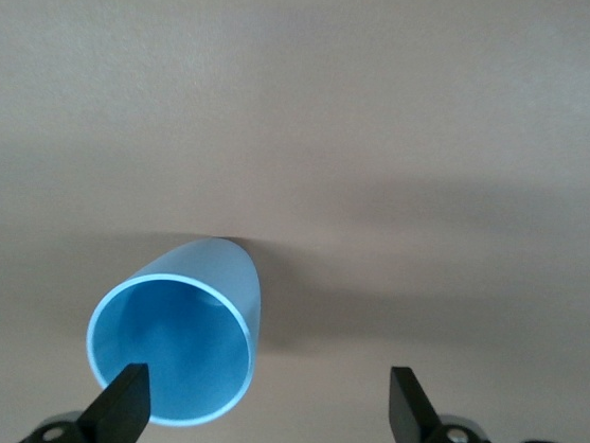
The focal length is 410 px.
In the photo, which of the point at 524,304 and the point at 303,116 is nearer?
the point at 303,116

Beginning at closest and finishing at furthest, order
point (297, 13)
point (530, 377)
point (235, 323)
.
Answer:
1. point (297, 13)
2. point (235, 323)
3. point (530, 377)

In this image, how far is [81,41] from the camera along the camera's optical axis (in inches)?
10.20

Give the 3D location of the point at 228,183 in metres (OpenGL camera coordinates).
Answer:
(-0.045, 0.025, -0.277)

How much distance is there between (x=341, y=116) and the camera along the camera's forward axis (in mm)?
265

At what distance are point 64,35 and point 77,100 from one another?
39 millimetres

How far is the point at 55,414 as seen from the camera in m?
0.322

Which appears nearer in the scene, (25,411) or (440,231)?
(440,231)

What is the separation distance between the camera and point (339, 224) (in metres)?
0.281

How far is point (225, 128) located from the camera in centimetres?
26.9

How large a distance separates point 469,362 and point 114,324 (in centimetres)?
24.7

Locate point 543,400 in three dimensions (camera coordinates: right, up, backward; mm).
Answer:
(190, -137, -306)

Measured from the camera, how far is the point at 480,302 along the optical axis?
29.0 centimetres

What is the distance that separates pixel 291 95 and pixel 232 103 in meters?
0.038

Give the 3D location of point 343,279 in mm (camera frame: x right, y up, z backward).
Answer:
(34, -41, -289)

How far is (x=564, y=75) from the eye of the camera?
255mm

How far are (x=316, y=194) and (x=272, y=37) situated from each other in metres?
0.102

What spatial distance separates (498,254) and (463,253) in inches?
0.96

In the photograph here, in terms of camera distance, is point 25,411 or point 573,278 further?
point 25,411

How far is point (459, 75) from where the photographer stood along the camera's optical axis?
25.7 centimetres

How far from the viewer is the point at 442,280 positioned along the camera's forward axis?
0.943 ft

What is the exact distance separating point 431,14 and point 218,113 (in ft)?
0.478

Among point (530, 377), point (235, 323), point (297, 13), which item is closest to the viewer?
point (297, 13)
